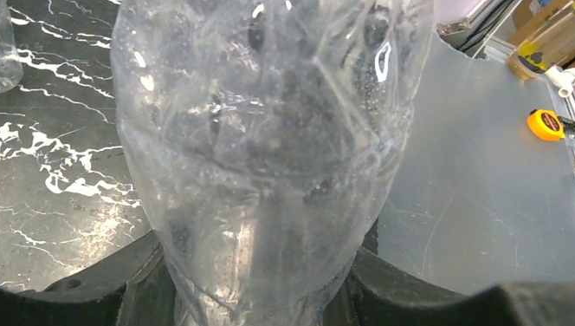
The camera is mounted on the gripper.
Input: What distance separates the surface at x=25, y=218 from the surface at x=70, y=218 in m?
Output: 0.038 metres
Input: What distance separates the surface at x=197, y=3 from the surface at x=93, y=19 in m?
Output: 0.485 metres
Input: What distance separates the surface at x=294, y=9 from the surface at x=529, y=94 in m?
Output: 0.863 metres
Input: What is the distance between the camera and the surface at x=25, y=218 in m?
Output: 0.320 metres
